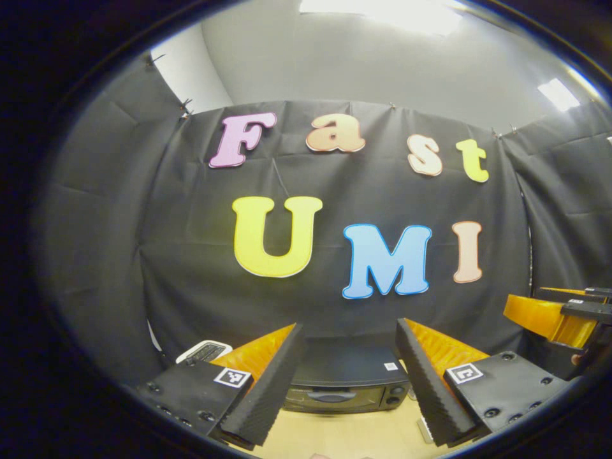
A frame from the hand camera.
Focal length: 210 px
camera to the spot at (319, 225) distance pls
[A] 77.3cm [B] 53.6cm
[A]
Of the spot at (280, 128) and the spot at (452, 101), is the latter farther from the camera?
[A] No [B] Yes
[B]
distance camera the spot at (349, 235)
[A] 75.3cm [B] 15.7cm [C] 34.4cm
[A]
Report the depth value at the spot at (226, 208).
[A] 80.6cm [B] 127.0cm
[A]
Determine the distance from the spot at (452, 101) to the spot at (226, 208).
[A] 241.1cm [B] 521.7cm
[A]
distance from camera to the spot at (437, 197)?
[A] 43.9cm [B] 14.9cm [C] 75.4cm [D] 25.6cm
[C]
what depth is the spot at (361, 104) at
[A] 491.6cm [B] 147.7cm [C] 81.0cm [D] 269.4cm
[C]
